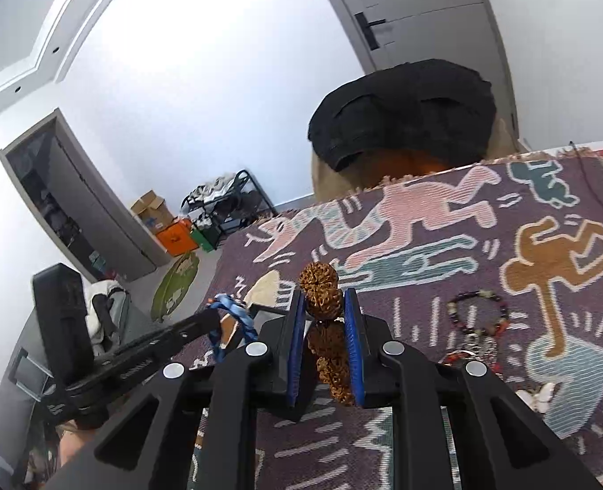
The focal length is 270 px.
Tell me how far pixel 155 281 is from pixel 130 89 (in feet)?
6.258

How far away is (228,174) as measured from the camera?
6.678ft

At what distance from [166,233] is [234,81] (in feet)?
5.512

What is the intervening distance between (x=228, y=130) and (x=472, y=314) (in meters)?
1.917

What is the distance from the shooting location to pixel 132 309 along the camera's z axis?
56.01 inches

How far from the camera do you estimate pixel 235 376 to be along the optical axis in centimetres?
7.2

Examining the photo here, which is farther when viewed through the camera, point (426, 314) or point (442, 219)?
point (442, 219)

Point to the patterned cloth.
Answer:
[565,219]

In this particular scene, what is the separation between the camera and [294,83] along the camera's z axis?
147.7cm

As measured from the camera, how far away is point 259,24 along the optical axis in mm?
1222

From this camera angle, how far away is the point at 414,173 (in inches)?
24.68

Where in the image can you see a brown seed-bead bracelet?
(319, 285)

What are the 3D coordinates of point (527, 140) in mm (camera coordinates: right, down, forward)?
(1413, -641, 1182)

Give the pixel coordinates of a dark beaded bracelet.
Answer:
[476, 312]

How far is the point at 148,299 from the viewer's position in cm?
240.9

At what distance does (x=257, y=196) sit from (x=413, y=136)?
5.248 ft

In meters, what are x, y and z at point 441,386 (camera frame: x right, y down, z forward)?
(0.040, 0.043, 0.065)

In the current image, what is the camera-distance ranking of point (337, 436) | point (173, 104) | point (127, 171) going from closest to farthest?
1. point (337, 436)
2. point (173, 104)
3. point (127, 171)

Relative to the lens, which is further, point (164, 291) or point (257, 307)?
point (164, 291)

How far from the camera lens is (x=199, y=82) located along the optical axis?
1550 millimetres
